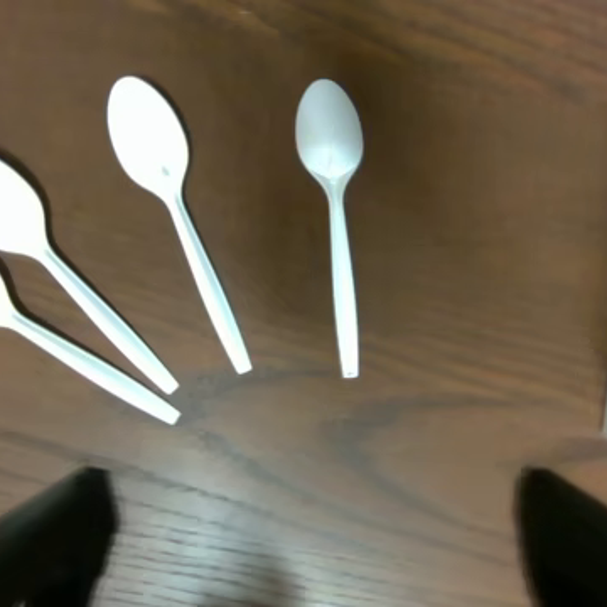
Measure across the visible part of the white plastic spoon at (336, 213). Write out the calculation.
Actual span ≈ 16.9 cm
Opposite edges: (323, 79), (353, 376)
Apparent span = √((353 - 323)² + (376 - 79)²) = 299 px
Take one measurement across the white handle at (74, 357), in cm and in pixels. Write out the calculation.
Actual span ≈ 10.0 cm
Opposite edges: (14, 321), (176, 419)
Apparent span = √((176 - 14)² + (419 - 321)²) = 189 px
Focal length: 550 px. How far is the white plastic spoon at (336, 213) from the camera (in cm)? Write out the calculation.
Depth = focal length × actual span / apparent span = 550 × 16.9 / 299 = 31.1 cm
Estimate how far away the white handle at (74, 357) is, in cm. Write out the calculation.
Depth = focal length × actual span / apparent span = 550 × 10.0 / 189 = 29.1 cm
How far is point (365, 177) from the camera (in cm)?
31.0
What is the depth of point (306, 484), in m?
0.297
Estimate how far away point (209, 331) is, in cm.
29.9
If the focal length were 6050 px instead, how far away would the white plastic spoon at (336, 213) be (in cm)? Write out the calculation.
Depth = focal length × actual span / apparent span = 6050 × 16.9 / 299 = 342.0 cm
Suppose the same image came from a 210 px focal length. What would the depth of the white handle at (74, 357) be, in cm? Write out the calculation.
Depth = focal length × actual span / apparent span = 210 × 10.0 / 189 = 11.1 cm
